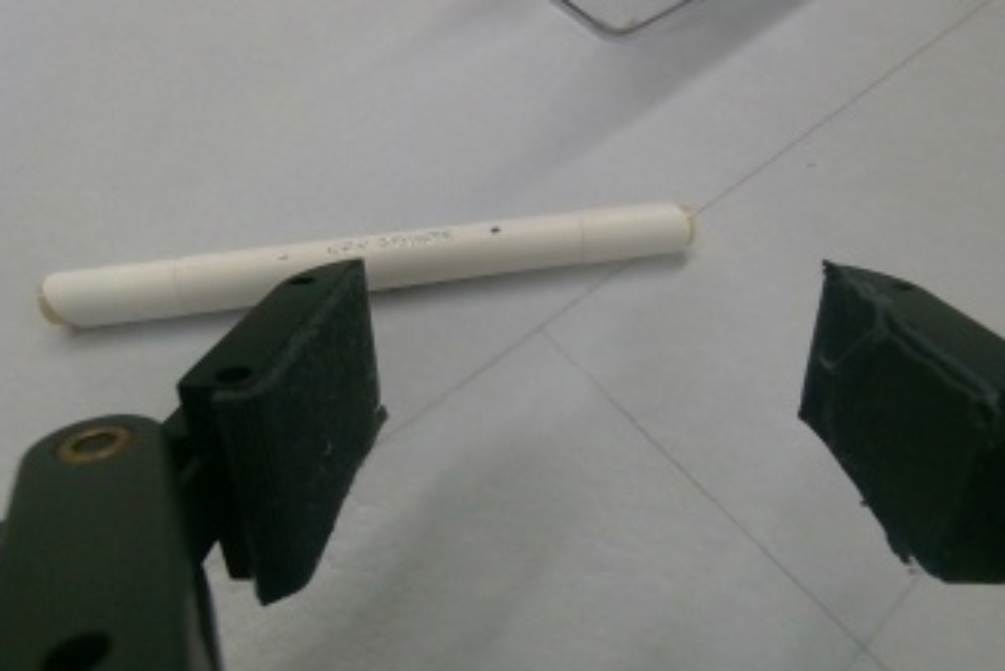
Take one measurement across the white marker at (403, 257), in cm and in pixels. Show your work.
Physical size ≈ 14.5 cm
Edge pixels: (40, 304), (691, 221)
Apparent size = √((691 - 40)² + (304 - 221)²) = 656 px
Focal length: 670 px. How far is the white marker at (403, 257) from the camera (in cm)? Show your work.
Distance = focal length · physical size / apparent size = 670 · 14.5 / 656 = 14.8 cm
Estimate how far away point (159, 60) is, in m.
0.193
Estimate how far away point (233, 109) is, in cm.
18.5
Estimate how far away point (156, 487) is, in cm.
6.7
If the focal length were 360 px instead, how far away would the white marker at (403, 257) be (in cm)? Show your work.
Distance = focal length · physical size / apparent size = 360 · 14.5 / 656 = 8.0 cm
